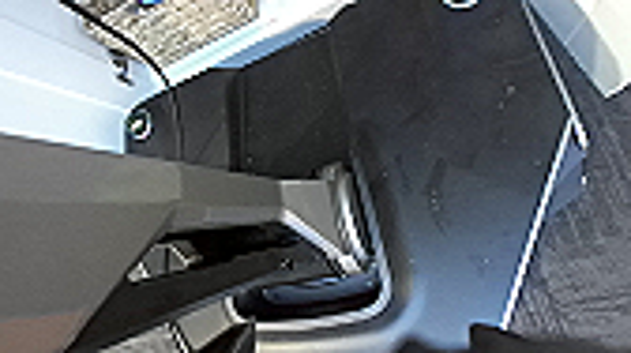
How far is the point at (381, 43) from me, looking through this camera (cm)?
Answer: 45.2
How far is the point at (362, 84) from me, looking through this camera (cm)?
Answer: 45.0
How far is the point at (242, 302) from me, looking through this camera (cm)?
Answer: 44.5
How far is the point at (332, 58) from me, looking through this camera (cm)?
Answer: 52.5
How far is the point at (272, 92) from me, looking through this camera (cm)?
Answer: 55.7
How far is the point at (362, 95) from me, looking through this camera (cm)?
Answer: 44.7
